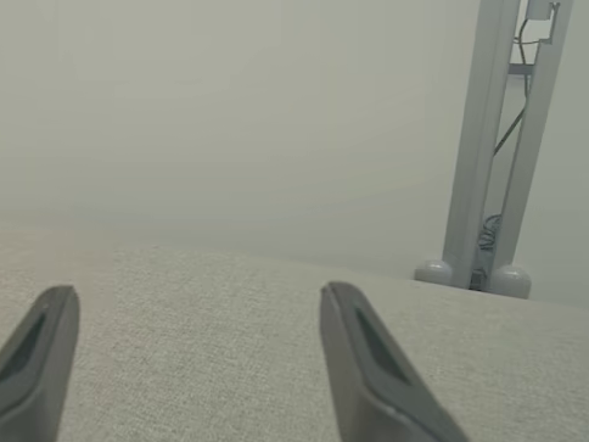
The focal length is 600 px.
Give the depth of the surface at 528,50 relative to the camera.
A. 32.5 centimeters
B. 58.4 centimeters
B. 58.4 centimeters
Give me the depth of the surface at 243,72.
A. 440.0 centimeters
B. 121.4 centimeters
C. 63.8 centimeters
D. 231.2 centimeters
C. 63.8 centimeters
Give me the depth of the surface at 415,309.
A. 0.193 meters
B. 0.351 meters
B. 0.351 meters
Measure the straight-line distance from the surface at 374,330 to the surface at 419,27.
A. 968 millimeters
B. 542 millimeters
B. 542 millimeters
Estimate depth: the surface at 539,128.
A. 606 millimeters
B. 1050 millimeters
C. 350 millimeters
A. 606 millimeters
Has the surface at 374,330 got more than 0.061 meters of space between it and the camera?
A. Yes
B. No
A. Yes
